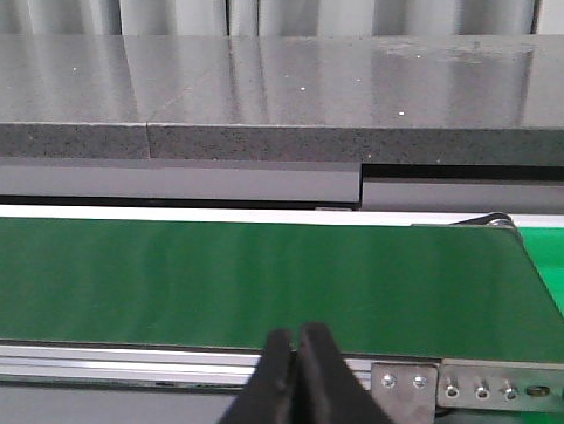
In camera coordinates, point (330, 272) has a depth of 372mm.
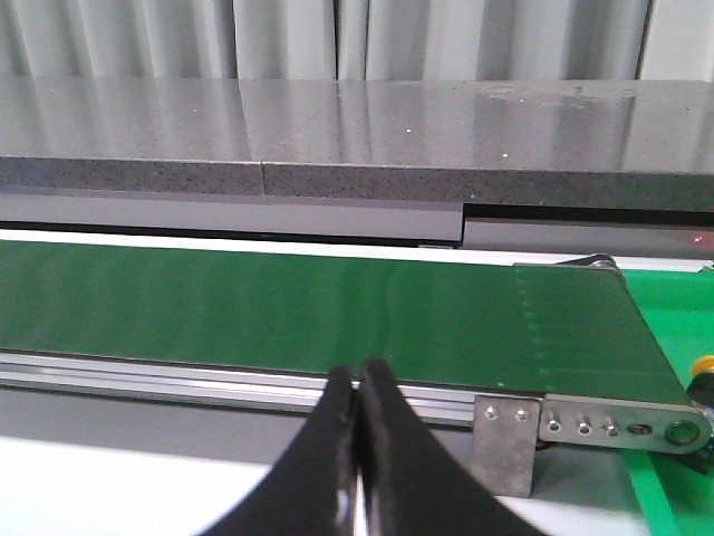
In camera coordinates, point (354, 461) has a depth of 82mm.
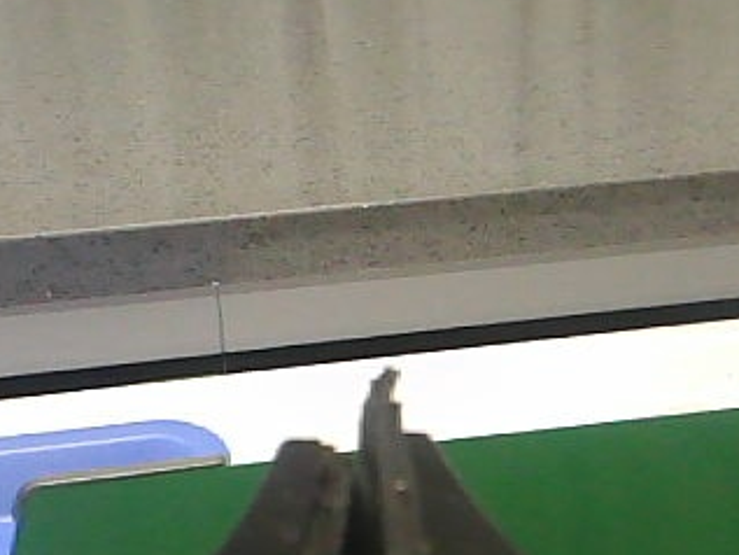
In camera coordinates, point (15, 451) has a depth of 517mm.
